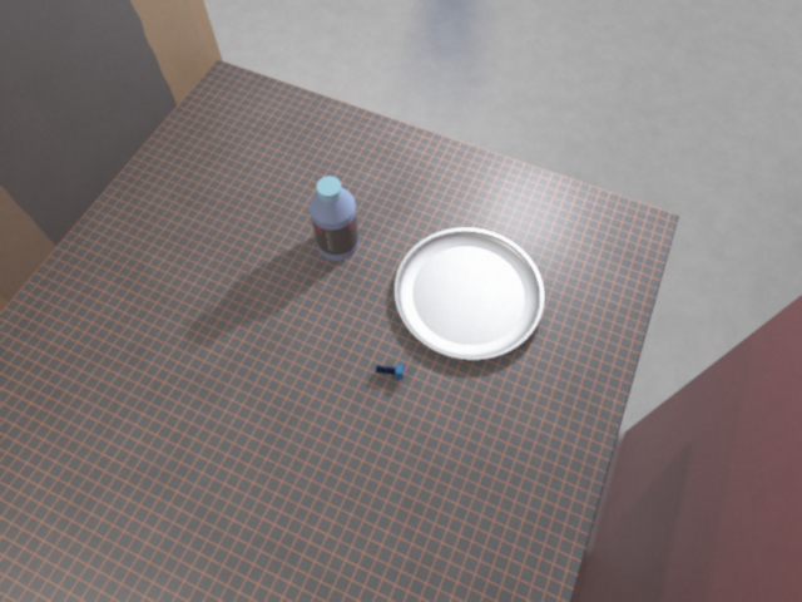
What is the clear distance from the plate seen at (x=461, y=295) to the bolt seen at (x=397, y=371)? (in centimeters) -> Approx. 4 cm.
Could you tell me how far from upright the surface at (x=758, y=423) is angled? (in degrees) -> Approx. 0°.
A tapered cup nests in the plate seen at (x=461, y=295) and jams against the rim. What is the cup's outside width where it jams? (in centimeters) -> Approx. 19 cm.
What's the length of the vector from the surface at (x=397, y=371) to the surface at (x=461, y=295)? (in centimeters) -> Approx. 15 cm.
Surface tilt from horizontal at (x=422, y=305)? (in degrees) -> Approx. 0°.
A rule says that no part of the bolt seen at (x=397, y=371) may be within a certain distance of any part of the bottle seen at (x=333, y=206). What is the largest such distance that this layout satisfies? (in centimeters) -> Approx. 17 cm.
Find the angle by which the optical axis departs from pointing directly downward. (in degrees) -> Approx. 28°.
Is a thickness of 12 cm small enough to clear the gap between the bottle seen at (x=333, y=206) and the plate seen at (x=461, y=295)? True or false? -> False.
